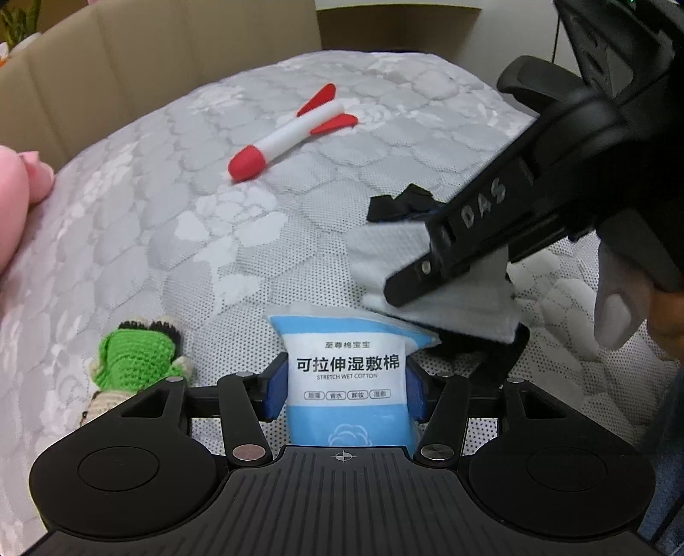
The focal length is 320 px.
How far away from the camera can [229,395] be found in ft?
0.289

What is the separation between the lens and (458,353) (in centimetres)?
19.1

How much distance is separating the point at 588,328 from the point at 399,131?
0.301m

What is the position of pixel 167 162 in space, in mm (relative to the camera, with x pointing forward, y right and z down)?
(378, -247, -169)

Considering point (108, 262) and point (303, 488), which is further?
point (108, 262)

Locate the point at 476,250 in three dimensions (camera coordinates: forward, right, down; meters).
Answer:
(0.112, 0.049, -0.012)

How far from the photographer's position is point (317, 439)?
0.123 meters

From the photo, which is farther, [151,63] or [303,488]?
[151,63]

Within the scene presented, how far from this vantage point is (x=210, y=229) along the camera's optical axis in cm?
28.2

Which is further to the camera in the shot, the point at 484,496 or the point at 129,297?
the point at 129,297

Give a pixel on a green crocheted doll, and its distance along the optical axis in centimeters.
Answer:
[137, 359], 16.9 centimeters

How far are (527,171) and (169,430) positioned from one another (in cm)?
12.0

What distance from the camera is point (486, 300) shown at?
0.150 metres

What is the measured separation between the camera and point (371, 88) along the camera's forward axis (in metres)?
0.446

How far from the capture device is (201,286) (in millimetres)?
242

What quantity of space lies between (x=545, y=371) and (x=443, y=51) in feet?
5.450

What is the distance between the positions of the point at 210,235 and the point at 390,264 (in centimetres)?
18.2

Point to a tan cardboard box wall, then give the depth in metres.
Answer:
(150, 51), 0.470 metres

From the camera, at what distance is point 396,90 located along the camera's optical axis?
0.431m

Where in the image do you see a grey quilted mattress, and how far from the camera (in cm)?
(180, 223), 29.4 cm

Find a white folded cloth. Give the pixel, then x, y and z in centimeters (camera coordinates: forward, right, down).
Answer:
[385,257], at (18.2, 2.4, -1.5)
